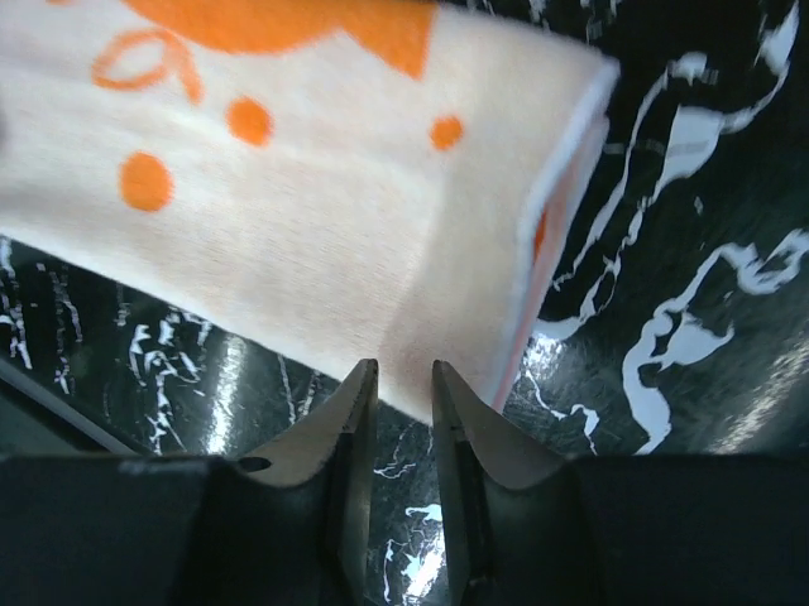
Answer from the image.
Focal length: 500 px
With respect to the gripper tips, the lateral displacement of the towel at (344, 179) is 2.0 centimetres left.
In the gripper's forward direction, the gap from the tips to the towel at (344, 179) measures 5.7 centimetres.
